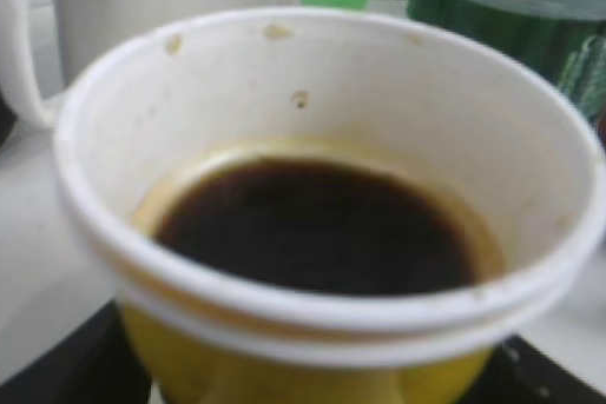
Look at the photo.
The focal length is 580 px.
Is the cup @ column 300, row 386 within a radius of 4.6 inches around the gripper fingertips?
yes

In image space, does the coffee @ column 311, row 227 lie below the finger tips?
no

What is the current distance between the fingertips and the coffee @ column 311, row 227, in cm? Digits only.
3.2

